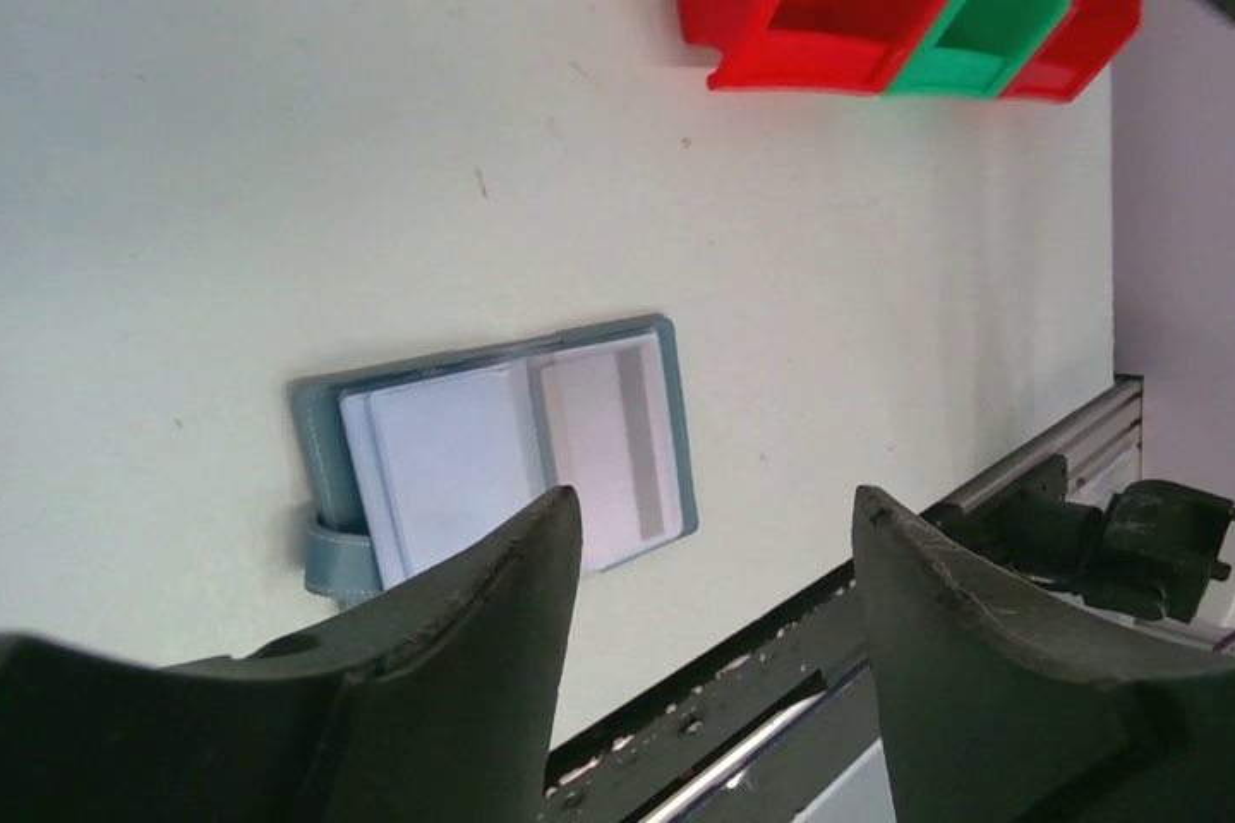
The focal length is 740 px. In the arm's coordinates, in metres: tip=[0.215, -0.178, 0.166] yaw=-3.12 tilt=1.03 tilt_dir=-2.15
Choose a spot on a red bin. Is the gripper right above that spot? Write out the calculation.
Red bin: pixel (796, 43)
Where the gripper would land: (429, 436)
Offset right in the picture ≈ 0.152 m
Offset up in the picture ≈ 0.161 m
Picture right, in the arm's axes = (cos(yaw), sin(yaw)) = (cos(-3.12), sin(-3.12)) = (-1.000, -0.022)
Picture up, in the arm's axes = (-sin(yaw), cos(yaw)) = (0.022, -1.000)
Move = offset right * picture right + offset up * picture up = 0.152 * (-1.000, -0.022) + 0.161 * (0.022, -1.000) = (-0.148, -0.164) m
Target = tip + move = (0.215, -0.178) + (-0.148, -0.164) = (0.067, -0.342) m
Length of the move = sqrt((-0.148)^2 + (-0.164)^2) = 0.221 m
Lined up (within 0.02 m)? 0.221 >= 0.02, so no
